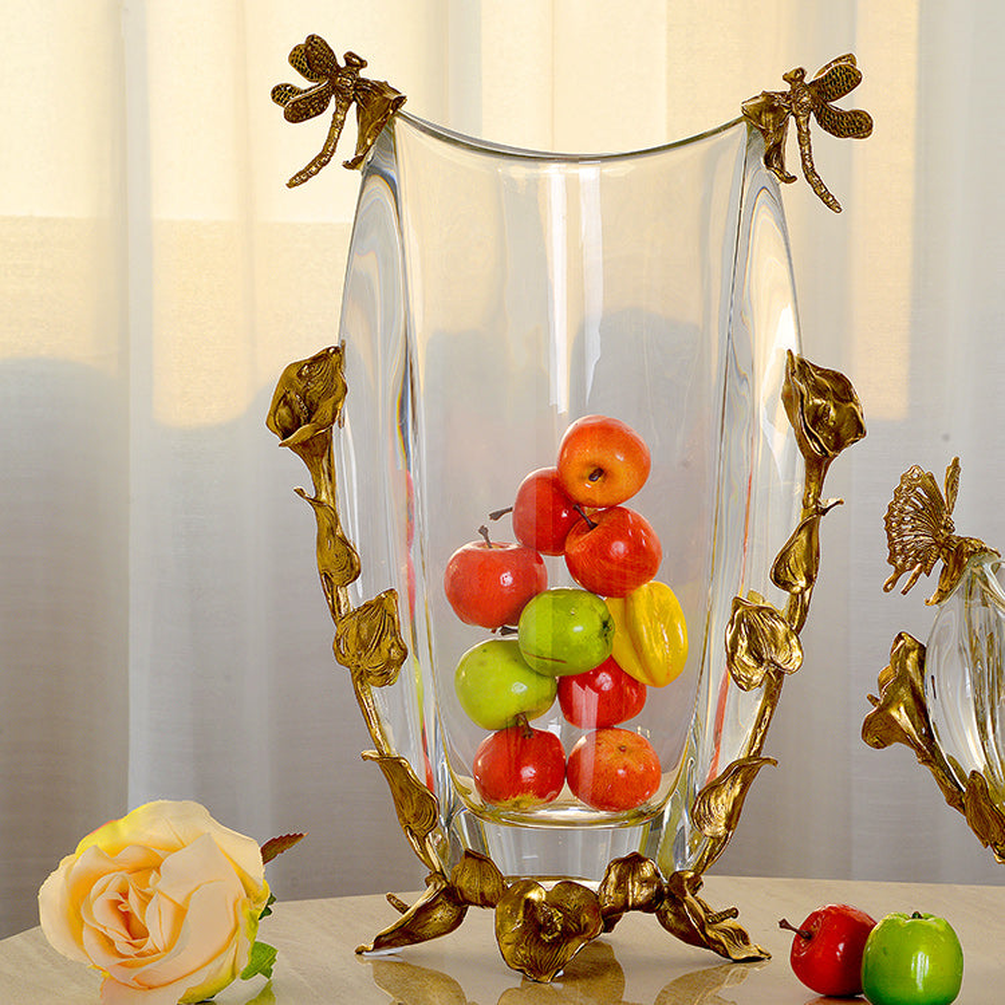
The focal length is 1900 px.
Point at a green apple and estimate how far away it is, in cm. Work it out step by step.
Position in the image: (501, 685)
Opposite edges: (457, 665), (550, 706)
Apparent size = sqrt((550 - 457)^2 + (706 - 665)^2) = 102 px
Physical size ≈ 4.0 cm
Depth = focal length * physical size / apparent size = 1900 * 4.0 / 102 = 74.5 cm
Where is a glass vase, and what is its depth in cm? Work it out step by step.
Position in the image: (630, 485)
Opposite edges: (563, 157), (570, 954)
Apparent size = sqrt((570 - 563)^2 + (954 - 157)^2) = 797 px
Physical size ≈ 32.1 cm
Depth = focal length * physical size / apparent size = 1900 * 32.1 / 797 = 76.5 cm
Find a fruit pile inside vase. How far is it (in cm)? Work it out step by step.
Position in the image: (570, 630)
Opposite edges: (551, 801), (588, 416)
Apparent size = sqrt((588 - 551)^2 + (801 - 416)^2) = 387 px
Physical size ≈ 15.3 cm
Depth = focal length * physical size / apparent size = 1900 * 15.3 / 387 = 75.1 cm
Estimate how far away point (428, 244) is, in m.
0.772
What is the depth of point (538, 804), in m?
0.758
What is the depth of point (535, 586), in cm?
75.6
